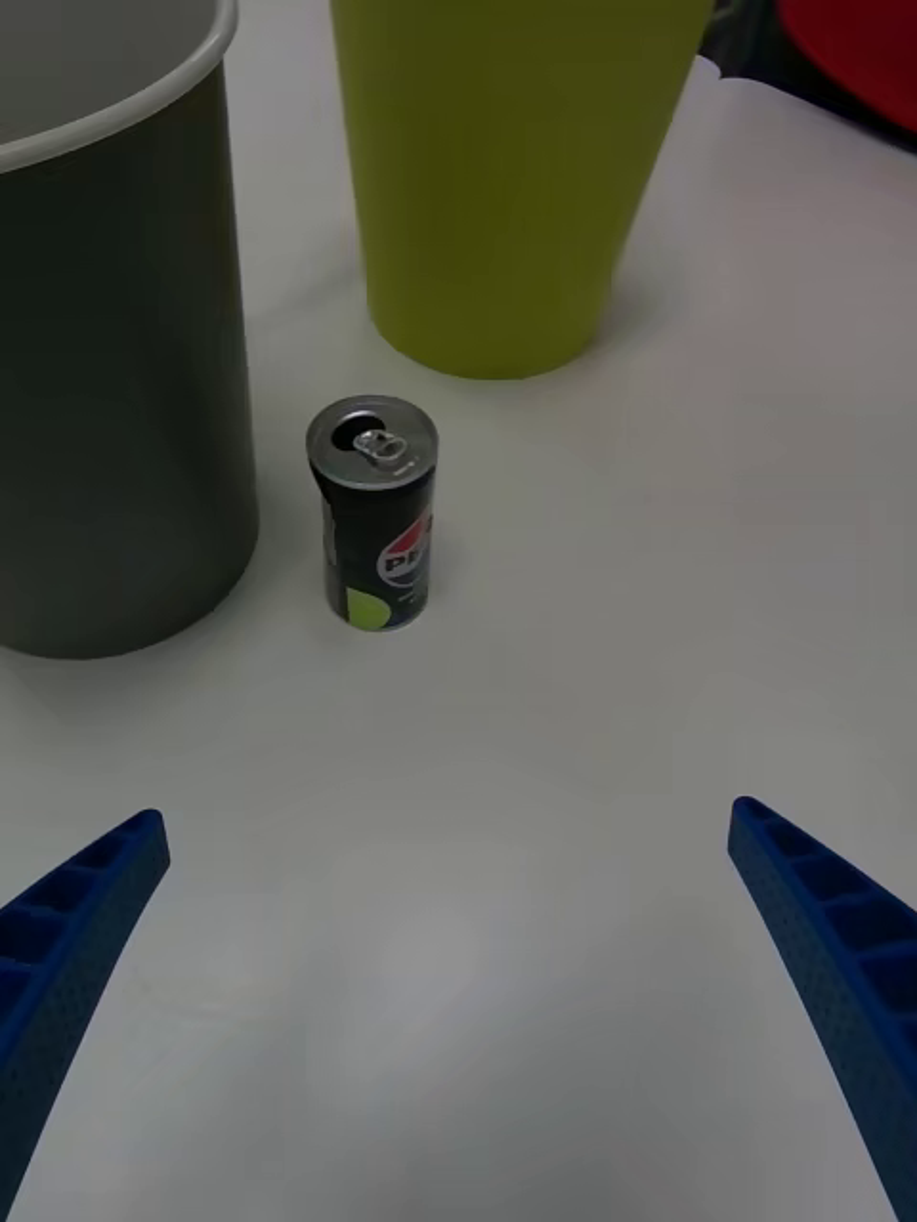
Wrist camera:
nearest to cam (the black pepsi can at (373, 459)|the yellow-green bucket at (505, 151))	black pepsi can
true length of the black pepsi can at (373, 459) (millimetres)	110
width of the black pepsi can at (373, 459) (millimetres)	44
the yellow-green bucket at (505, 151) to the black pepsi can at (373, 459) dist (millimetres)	177
